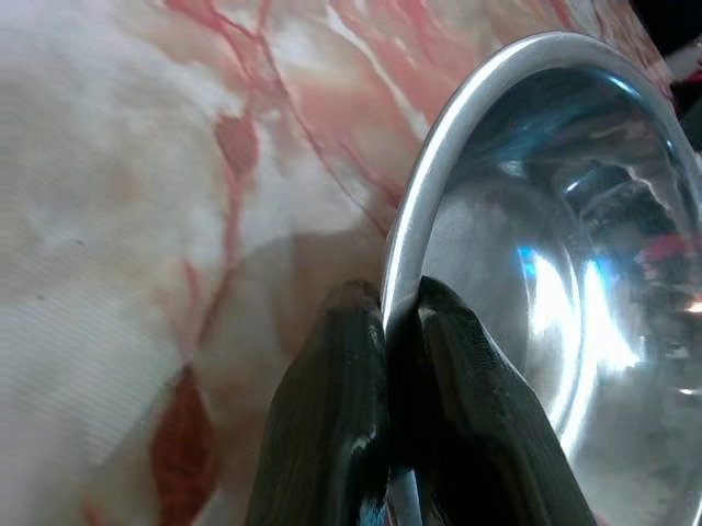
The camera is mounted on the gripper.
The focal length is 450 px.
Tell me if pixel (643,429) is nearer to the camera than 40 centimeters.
Yes.

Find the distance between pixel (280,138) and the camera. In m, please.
Around 0.150 meters.

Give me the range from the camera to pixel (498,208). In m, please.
I'd estimate 0.158 meters.

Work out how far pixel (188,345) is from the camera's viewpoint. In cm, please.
10.9 centimeters.

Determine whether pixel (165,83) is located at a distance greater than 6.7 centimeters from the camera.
Yes.

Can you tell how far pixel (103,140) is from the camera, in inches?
Its depth is about 4.5 inches.

